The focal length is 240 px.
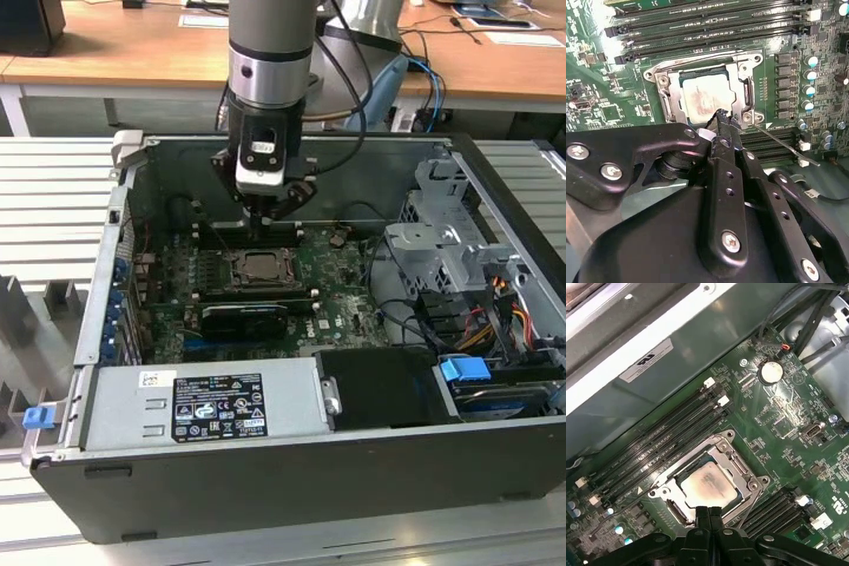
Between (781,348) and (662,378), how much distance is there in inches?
4.66

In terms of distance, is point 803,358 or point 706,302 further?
point 803,358

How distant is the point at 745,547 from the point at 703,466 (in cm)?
12.0

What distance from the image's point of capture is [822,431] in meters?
0.229

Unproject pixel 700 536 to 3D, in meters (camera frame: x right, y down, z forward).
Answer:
(-0.003, 0.051, 0.105)

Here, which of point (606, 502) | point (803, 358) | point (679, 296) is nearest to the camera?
point (679, 296)

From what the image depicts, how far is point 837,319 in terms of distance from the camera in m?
0.243

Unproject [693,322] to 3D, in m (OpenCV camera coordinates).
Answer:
(-0.007, -0.048, 0.110)

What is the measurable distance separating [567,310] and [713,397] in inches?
7.24

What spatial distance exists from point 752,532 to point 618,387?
7.27 inches

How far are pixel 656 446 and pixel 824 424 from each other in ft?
0.516

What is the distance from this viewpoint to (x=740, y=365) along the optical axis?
0.742 feet

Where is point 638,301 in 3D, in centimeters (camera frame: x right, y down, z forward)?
(-2.2, -3.9, 7.3)

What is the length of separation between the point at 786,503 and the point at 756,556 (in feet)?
0.477

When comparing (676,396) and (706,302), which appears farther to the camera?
(676,396)

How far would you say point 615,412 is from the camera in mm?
151

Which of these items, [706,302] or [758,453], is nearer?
[706,302]

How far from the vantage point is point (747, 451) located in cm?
22.7

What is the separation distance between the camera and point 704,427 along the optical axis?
221 mm

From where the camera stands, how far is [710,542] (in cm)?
10.4

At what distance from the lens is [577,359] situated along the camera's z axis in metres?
0.073

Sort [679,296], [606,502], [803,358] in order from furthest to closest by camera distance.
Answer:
[803,358], [606,502], [679,296]

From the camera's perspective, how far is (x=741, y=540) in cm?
10.4
